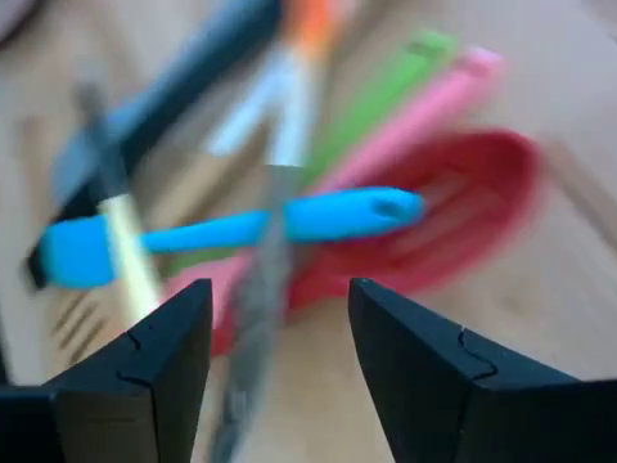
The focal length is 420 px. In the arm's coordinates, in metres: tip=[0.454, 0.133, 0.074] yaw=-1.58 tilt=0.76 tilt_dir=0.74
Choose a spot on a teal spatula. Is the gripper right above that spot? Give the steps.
Teal spatula: at (226, 233)
Where the gripper would land: (375, 301)
Gap right in the picture ≈ -0.055 m
Gap up in the picture ≈ 0.029 m
Picture right, in the arm's axes = (cos(yaw), sin(yaw)) = (cos(-1.58), sin(-1.58)) = (-0.009, -1.000)
Picture up, in the arm's axes = (-sin(yaw), cos(yaw)) = (1.000, -0.009)
Move = gap right × picture right + gap up × picture up = -0.055 × (-0.009, -1.000) + 0.029 × (1.000, -0.009) = (0.029, 0.055) m
Goal = tip + move = (0.454, 0.133) + (0.029, 0.055) = (0.483, 0.188) m
Distance to move = √(0.029² + 0.055²) = 0.062 m
Lined up (within 0.02 m)? 0.062 ≥ 0.02, so no
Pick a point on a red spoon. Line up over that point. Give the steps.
Red spoon: at (445, 193)
Where the gripper would land: (375, 301)
Gap right in the picture ≈ 0.031 m
Gap up in the picture ≈ 0.039 m
Picture right, in the arm's axes = (cos(yaw), sin(yaw)) = (cos(-1.58), sin(-1.58)) = (-0.009, -1.000)
Picture up, in the arm's axes = (-sin(yaw), cos(yaw)) = (1.000, -0.009)
Move = gap right × picture right + gap up × picture up = 0.031 × (-0.009, -1.000) + 0.039 × (1.000, -0.009) = (0.039, -0.031) m
Goal = tip + move = (0.454, 0.133) + (0.039, -0.031) = (0.493, 0.102) m
Distance to move = √(0.039² + (-0.031)²) = 0.050 m
Lined up before the move (within 0.02 m)? 0.050 ≥ 0.02, so no
